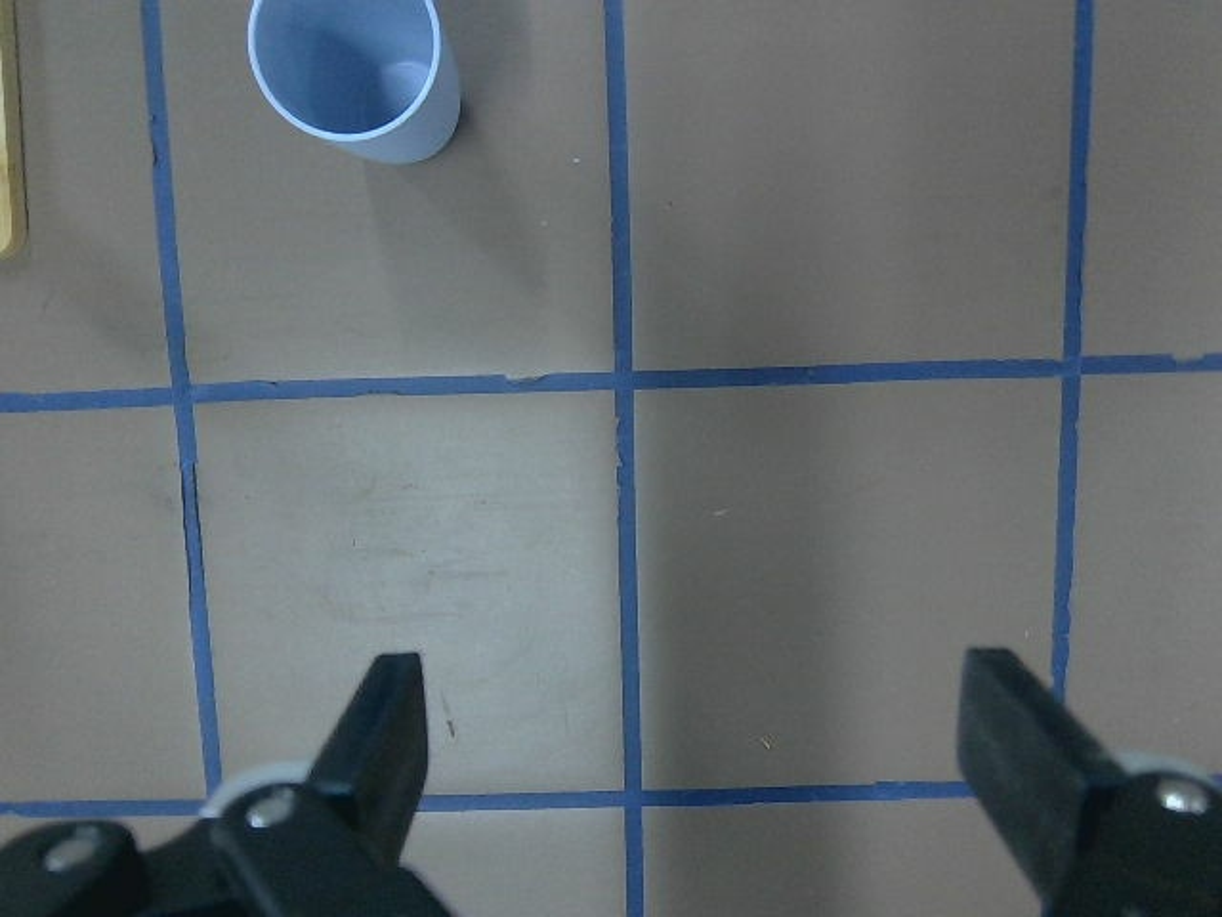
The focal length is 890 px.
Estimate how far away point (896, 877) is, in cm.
51.4
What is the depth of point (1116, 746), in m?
0.503
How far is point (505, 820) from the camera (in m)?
0.512
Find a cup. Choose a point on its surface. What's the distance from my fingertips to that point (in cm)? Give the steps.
Where the fingertips would meet: at (690, 672), depth ~ 15.9 cm
Cup: at (358, 71), depth ~ 45.1 cm
Ahead = object depth - fingertip depth = 45.1 - 15.9 = 29.2 cm
Right of the fingertips ~ -14.7 cm
Down from the fingertips ~ -23.3 cm
Distance = sqrt(ahead**2 + right**2 + down**2) = sqrt(29.2**2 + (-14.7)**2 + (-23.3)**2) = 40.1 cm
